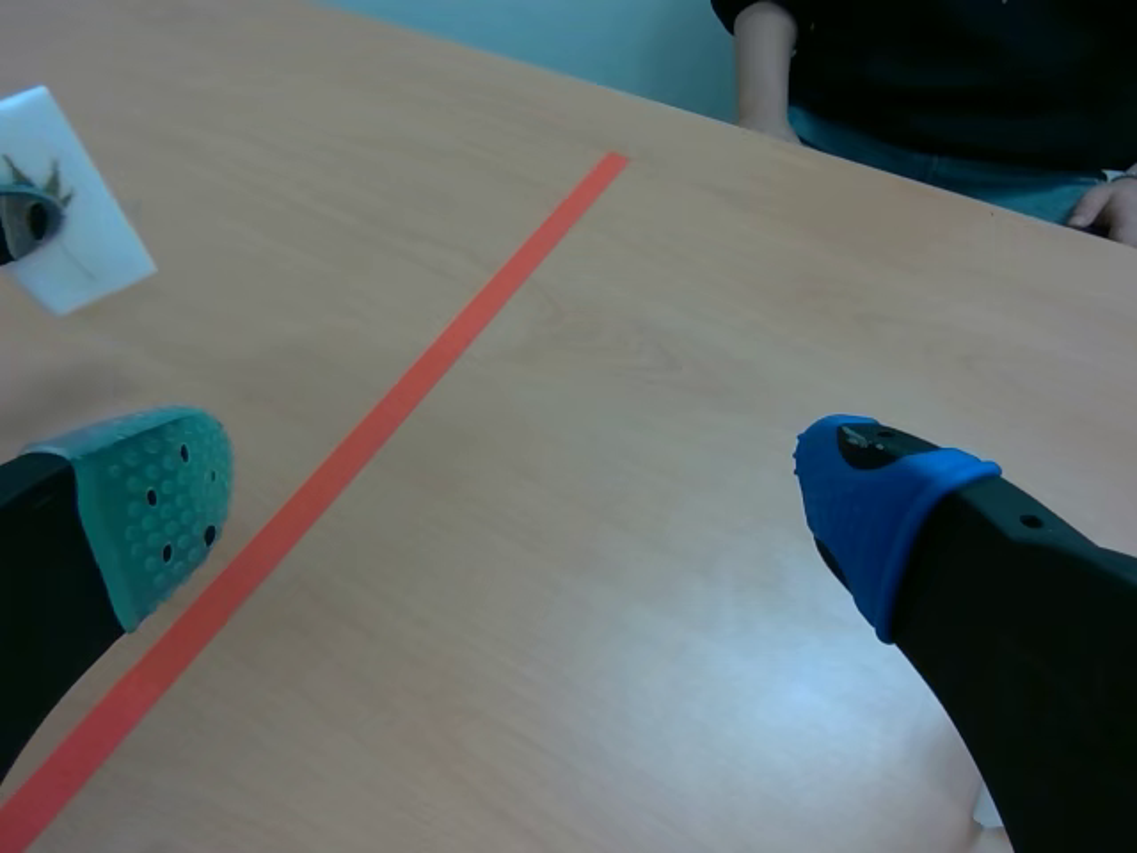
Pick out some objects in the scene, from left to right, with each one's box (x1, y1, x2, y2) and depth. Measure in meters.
red tape strip: [0, 153, 629, 853]; 0.279 m
white card: [0, 87, 155, 315]; 0.314 m

